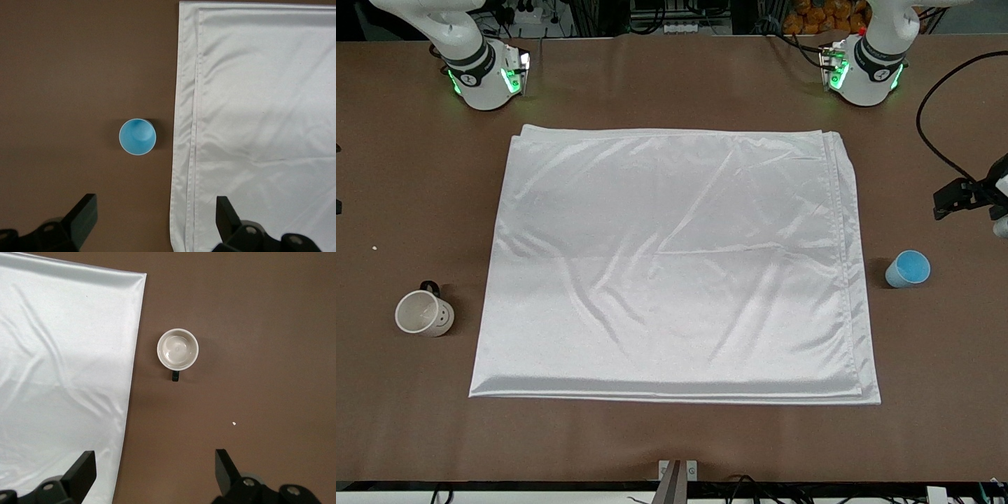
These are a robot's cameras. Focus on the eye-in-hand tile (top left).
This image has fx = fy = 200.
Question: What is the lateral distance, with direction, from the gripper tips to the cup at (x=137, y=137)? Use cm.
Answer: It comes to 6.8 cm left.

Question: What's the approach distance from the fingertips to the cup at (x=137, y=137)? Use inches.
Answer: 13.2 in from the fingertips.

